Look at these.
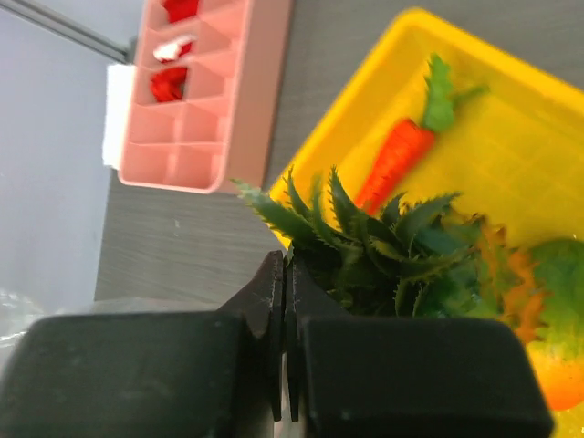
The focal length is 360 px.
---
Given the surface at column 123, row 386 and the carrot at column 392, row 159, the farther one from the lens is the carrot at column 392, row 159.
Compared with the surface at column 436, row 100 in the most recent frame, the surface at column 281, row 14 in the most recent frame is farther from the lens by 142 millimeters.
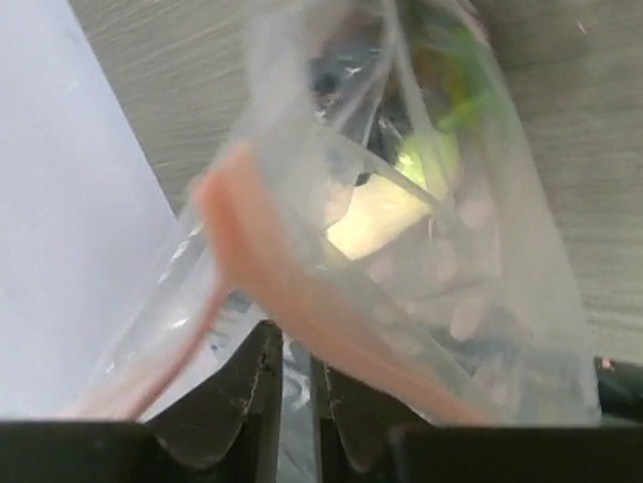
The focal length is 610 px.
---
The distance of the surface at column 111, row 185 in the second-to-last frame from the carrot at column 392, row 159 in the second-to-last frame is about 591 millimeters.
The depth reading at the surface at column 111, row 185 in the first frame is 712 millimeters.
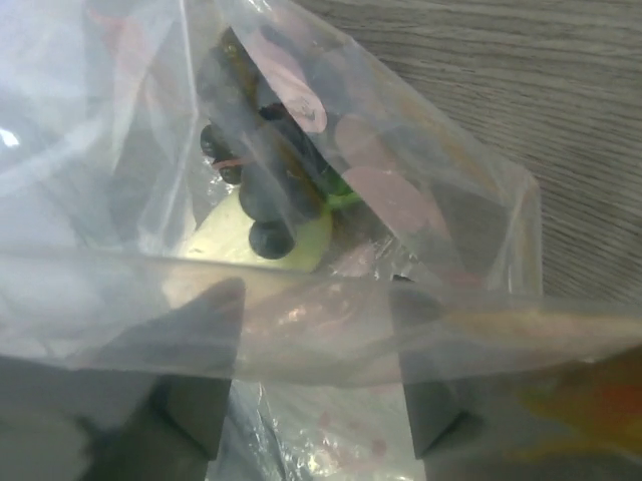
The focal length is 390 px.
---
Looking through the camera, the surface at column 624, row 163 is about 117 millimeters away.
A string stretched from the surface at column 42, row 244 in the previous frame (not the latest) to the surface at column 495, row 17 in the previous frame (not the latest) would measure 527 millimeters.
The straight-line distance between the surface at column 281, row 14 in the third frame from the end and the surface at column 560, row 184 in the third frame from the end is 370 millimeters.
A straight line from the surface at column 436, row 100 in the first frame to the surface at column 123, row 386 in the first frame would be 337 millimeters long.
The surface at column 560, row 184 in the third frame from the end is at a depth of 285 millimeters.
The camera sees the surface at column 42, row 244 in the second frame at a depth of 630 millimeters.
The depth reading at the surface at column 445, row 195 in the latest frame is 155 millimeters.
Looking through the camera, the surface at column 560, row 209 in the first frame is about 283 millimeters away.
